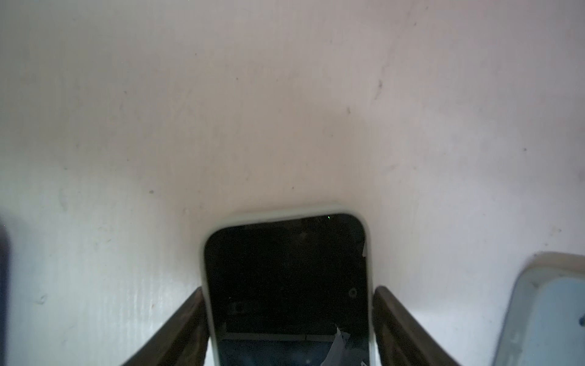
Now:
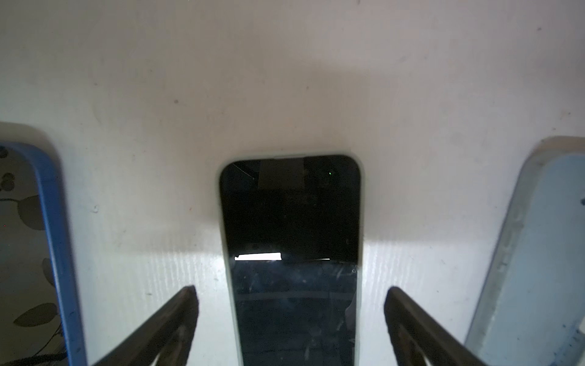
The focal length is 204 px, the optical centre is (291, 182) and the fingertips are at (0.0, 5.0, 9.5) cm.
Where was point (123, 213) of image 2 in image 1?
[74, 305]
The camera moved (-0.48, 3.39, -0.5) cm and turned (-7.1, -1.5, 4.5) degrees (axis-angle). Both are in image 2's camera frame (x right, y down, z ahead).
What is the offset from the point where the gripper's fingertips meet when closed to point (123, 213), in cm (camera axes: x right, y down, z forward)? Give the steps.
Match in image 1: (74, 305)
Lens distortion: small
Corrected for the turn = (74, 305) rotated by (7.1, 1.5, -4.5) degrees = (107, 285)
Shift in y = 285 − 213 = 72 px
Pixels from centre = 285 − 182 = 103 px
Depth = (focal length × move down − pixels from centre × move ahead) ÷ shift = (204 × 3.39 − 103 × (-0.5)) ÷ 72 = (691.56 − (-51.5)) ÷ 72 = 743.06 ÷ 72 = 10.3 cm
Right of the camera = (x − centre x) × depth ÷ focal length = (123 − 291) × 10.3 ÷ 204 = -8.5 cm
Down from the camera = (y − centre y) × depth ÷ focal length = (213 − 182) × 10.3 ÷ 204 = 1.6 cm
Offset = (right, down, depth) − fingertips = (-8.5, 1.6, 10.3) − (0.0, 5.0, 9.5) = (-8.5, -3.4, 0.8) cm
Between the fingers? no
